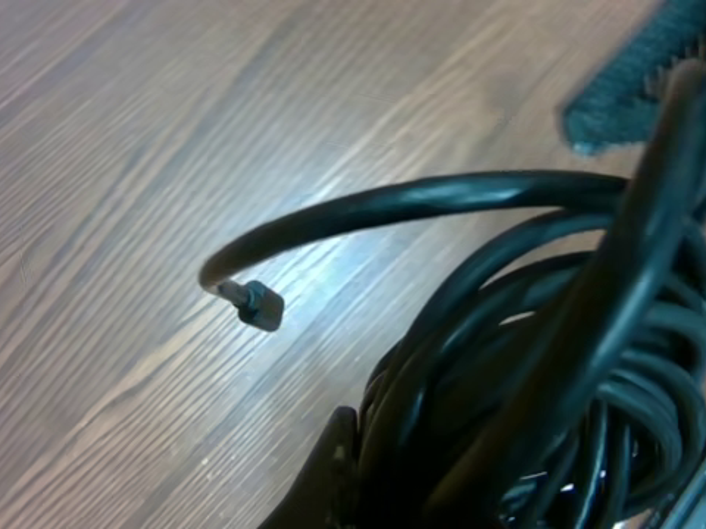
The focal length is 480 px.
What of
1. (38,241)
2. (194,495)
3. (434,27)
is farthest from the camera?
(434,27)

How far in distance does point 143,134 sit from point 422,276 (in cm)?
24.6

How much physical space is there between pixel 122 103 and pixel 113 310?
0.163 meters

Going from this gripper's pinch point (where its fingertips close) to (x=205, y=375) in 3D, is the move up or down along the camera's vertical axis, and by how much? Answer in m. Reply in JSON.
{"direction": "down", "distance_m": 0.048}

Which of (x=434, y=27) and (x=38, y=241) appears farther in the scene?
(x=434, y=27)

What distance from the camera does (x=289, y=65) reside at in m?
0.402

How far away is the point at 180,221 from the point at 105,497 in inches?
7.94

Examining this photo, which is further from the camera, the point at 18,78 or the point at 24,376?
the point at 18,78

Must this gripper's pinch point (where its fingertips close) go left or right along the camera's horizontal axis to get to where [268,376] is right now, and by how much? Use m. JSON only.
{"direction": "left", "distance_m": 0.070}

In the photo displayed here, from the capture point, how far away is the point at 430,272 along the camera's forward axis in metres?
0.377

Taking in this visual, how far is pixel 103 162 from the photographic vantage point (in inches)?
15.12

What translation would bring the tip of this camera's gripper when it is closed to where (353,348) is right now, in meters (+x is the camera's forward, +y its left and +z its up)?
(0.271, 0.007, -0.031)

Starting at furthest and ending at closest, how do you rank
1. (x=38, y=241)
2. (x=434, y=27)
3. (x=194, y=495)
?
(x=434, y=27) > (x=38, y=241) > (x=194, y=495)

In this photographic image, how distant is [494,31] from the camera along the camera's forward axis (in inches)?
16.25

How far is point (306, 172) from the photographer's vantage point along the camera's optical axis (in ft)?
1.270

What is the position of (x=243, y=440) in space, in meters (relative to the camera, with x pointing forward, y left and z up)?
(0.354, 0.078, -0.127)

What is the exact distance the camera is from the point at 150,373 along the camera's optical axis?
14.17 inches

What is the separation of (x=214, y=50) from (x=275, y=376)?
0.878 feet

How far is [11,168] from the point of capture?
382mm

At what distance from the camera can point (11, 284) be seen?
1.207 ft

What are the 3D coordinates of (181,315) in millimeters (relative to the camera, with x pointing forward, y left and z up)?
(367, 126, -38)

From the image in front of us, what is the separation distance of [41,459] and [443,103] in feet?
1.318

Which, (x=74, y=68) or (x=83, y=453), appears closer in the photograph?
(x=83, y=453)

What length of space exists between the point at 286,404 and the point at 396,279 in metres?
0.125

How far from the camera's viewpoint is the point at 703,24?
0.124m

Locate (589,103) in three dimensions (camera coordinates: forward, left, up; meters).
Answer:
(0.135, -0.070, 0.048)

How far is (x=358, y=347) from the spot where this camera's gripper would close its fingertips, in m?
0.273
